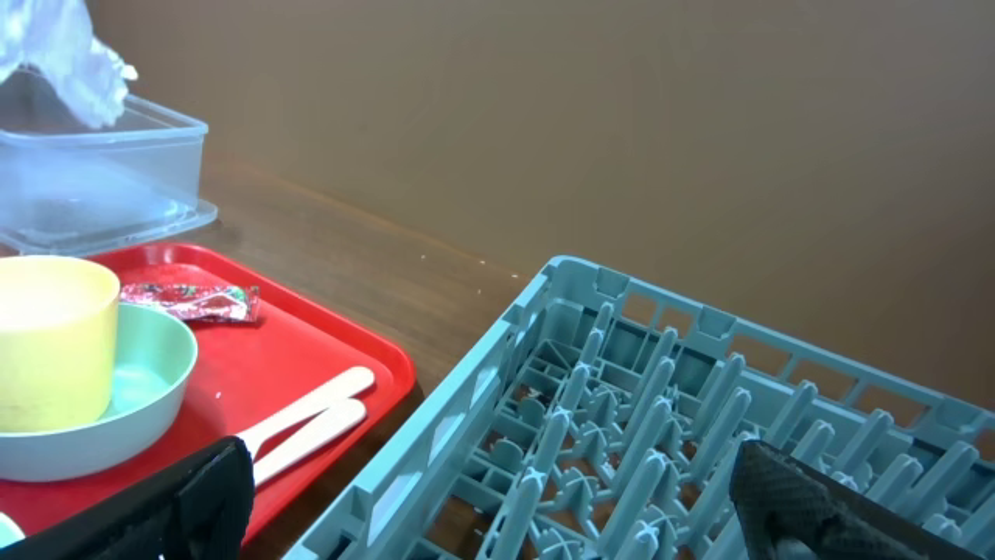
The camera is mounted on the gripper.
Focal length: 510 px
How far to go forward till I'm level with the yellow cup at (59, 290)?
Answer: Approximately 0.178 meters.
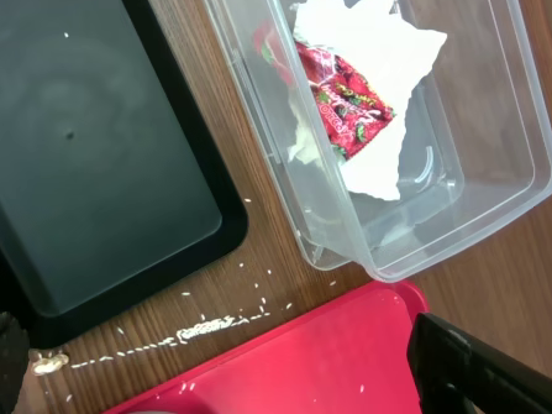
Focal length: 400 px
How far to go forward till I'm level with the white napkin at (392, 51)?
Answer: Approximately 0.287 meters.
